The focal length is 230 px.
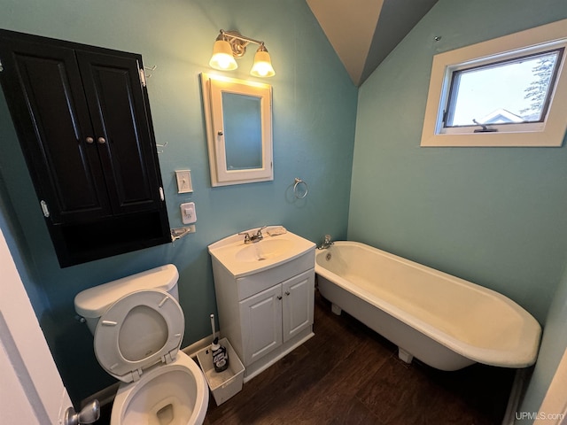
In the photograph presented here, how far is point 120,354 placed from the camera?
41.9 inches

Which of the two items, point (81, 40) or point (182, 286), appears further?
point (182, 286)

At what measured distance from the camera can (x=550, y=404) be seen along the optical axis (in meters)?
0.52

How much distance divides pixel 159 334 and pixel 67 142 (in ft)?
3.20

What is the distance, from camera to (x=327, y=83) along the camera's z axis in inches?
76.2

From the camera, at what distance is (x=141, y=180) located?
1.08 m

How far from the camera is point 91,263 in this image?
1.19 metres

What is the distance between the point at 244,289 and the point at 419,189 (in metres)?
1.64

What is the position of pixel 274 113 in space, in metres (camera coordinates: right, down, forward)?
(-0.07, -0.73, 1.67)

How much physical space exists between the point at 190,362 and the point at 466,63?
2.54m

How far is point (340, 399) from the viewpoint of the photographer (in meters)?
1.40

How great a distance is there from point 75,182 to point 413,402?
2.13m

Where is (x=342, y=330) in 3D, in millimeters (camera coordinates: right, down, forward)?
(493, 990, 1890)

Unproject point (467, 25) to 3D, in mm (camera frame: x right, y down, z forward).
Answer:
(1205, -1228, 1479)

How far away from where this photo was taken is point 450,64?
1.59 meters

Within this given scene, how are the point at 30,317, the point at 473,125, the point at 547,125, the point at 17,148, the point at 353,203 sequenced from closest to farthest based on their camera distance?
1. the point at 30,317
2. the point at 17,148
3. the point at 547,125
4. the point at 473,125
5. the point at 353,203

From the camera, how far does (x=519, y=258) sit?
1.50 metres

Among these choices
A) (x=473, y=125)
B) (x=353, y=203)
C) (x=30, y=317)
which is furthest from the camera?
(x=353, y=203)

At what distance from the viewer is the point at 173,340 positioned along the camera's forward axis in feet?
3.88

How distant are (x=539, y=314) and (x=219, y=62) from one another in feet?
8.28

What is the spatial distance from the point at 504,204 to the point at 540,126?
1.63ft

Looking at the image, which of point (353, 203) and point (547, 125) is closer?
point (547, 125)

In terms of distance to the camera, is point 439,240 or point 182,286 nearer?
point 182,286
